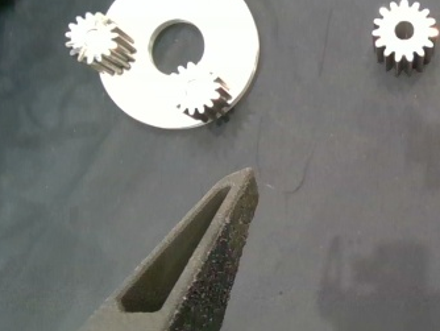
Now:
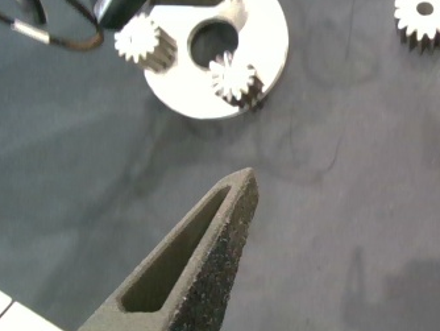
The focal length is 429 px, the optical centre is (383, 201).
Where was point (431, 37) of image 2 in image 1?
[409, 60]
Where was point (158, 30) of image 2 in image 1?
[116, 31]
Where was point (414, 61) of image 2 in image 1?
[390, 82]
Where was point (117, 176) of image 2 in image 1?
[67, 184]
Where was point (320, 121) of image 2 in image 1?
[289, 139]
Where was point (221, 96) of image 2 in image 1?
[183, 110]
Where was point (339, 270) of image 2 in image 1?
[302, 297]
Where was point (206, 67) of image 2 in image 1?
[169, 71]
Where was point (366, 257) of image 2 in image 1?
[331, 284]
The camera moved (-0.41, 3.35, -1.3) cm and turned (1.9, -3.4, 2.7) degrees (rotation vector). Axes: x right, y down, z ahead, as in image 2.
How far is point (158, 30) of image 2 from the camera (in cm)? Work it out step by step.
Same point in image 1: (116, 31)
Lens distortion: small
Corrected for the turn = (116, 31) rotated by (-1.9, 3.4, -2.7) degrees = (146, 64)
Disparity in y = 64 - 30 = 34 px
Pixels from centre = 64 - 201 = -137 px
Depth = (focal length * move down - pixels from centre * move ahead) / disparity = (429 * 3.35 - (-137) * (-1.3)) / 34 = (1437.15 - 178.1) / 34 = 1259.05 / 34 = 37.0 cm
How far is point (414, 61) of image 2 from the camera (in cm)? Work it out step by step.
Same point in image 1: (390, 82)
Lens distortion: small
Corrected for the turn = (390, 82) rotated by (-1.9, 3.4, -2.7) degrees = (410, 96)
Disparity in y = 96 - 61 = 35 px
Pixels from centre = 96 - 201 = -105 px
Depth = (focal length * move down - pixels from centre * move ahead) / disparity = (429 * 3.35 - (-105) * (-1.3)) / 35 = (1437.15 - 136.5) / 35 = 1300.65 / 35 = 37.2 cm
